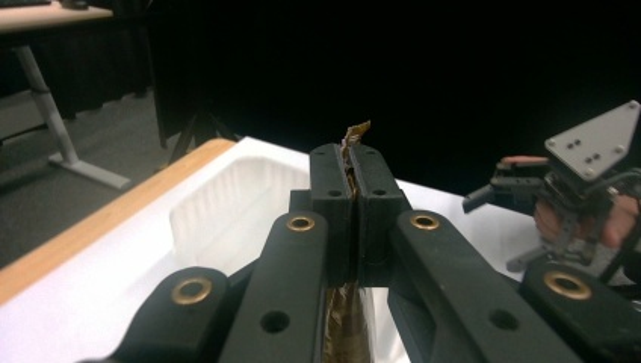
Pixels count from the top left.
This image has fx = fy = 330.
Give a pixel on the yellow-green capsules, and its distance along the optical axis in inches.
I can't see the yellow-green capsules here.
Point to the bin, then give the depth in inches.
column 227, row 204, 14.5 in
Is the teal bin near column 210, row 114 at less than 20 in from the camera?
I don't see a teal bin.
